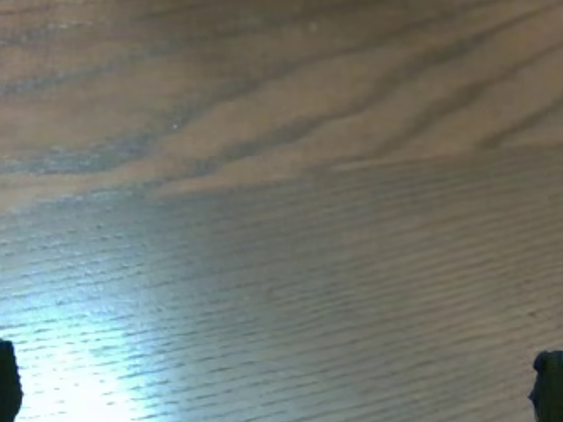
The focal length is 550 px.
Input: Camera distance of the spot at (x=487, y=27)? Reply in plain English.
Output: The spot at (x=487, y=27) lies at roughly 0.237 meters from the camera.
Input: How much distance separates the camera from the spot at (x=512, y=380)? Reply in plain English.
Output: The spot at (x=512, y=380) appears at a camera distance of 0.270 meters.
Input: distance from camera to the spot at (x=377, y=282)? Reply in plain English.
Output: The range from the camera to the spot at (x=377, y=282) is 0.250 meters.
